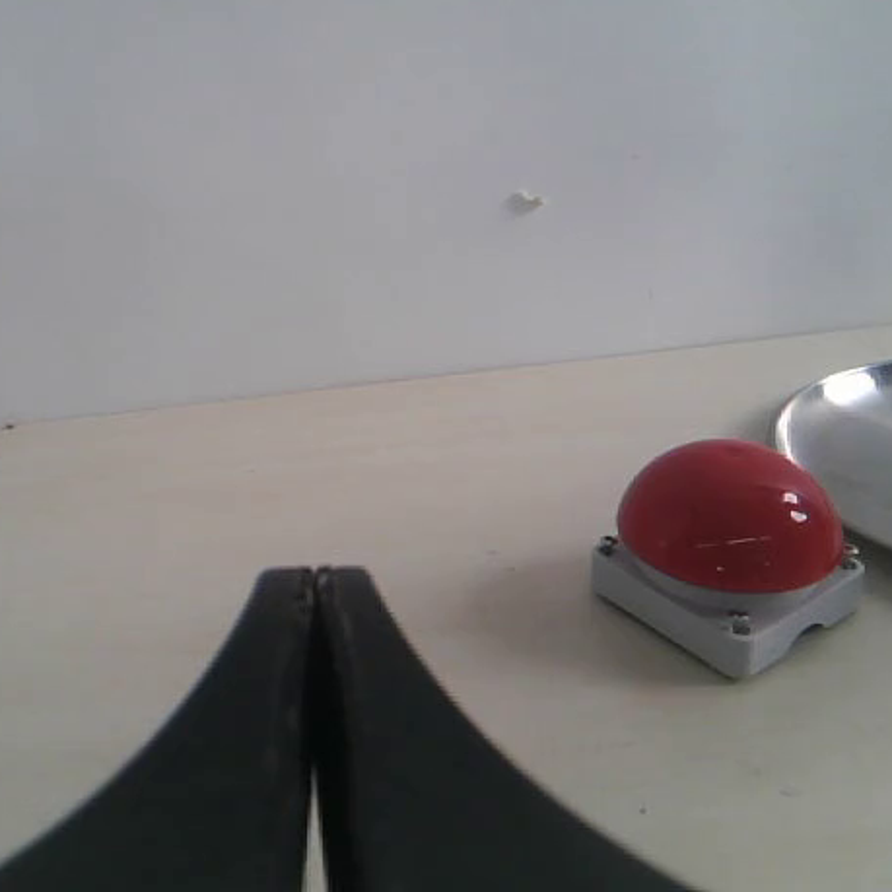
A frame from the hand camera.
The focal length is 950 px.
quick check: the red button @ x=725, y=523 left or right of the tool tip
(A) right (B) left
(A)
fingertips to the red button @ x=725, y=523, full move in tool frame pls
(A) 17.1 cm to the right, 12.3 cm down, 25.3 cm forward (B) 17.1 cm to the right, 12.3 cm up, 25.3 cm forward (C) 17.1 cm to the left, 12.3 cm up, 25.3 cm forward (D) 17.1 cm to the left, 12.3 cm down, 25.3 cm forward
(A)
